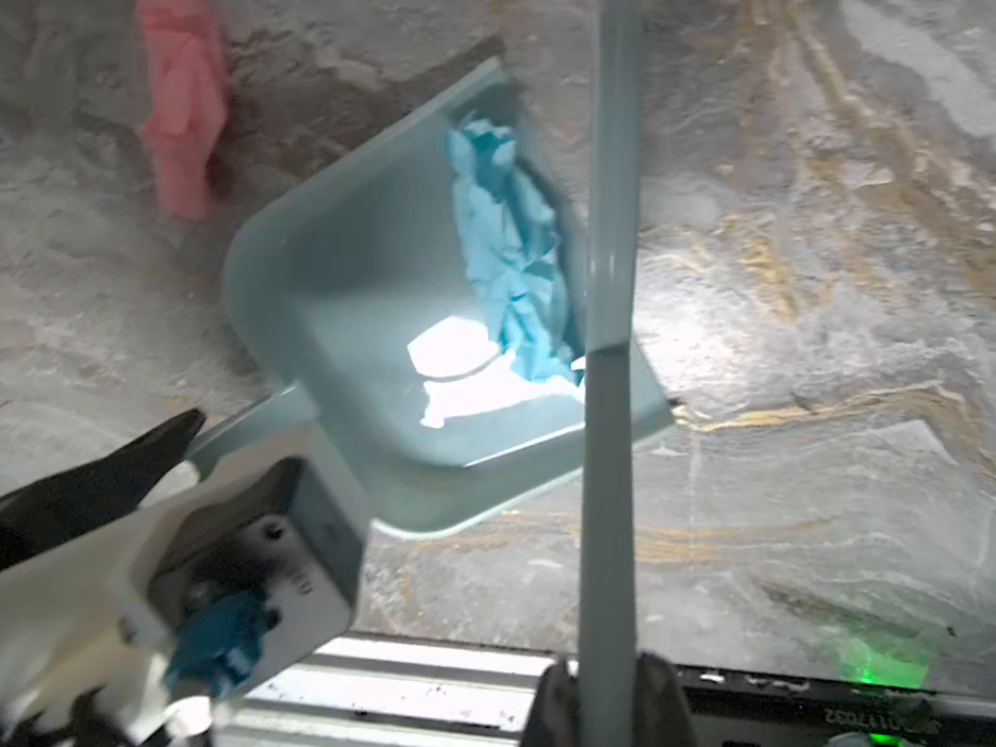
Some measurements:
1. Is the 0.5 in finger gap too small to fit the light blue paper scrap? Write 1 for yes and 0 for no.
1
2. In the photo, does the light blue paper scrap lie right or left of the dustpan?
right
